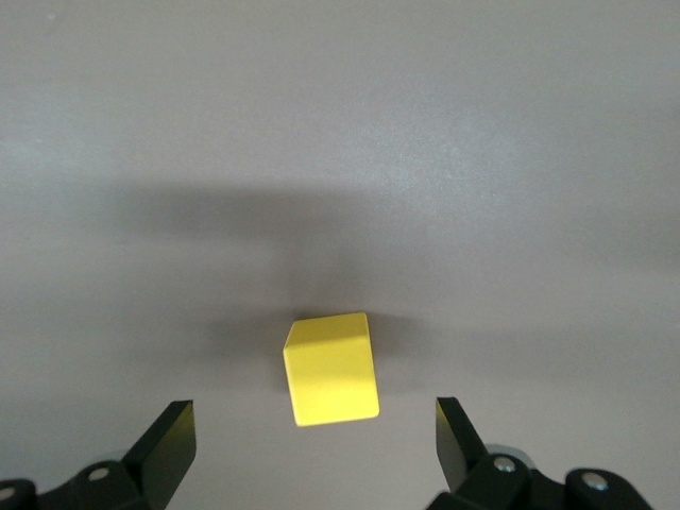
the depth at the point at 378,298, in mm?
approx. 268 mm

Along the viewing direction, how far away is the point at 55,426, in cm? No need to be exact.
approx. 29 cm

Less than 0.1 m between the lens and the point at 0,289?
no

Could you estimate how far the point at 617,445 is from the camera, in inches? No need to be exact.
approx. 11 in

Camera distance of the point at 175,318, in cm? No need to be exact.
approx. 27 cm

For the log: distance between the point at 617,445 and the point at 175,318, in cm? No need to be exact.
approx. 32 cm

